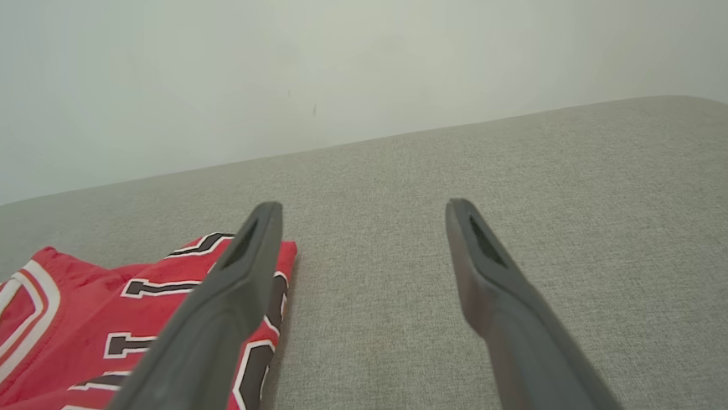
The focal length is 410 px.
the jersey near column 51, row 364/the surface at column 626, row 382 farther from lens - the jersey near column 51, row 364
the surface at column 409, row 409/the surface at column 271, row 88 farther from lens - the surface at column 271, row 88
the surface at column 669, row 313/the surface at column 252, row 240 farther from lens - the surface at column 669, row 313
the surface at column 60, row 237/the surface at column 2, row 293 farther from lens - the surface at column 60, row 237
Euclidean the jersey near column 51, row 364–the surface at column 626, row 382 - 11 inches
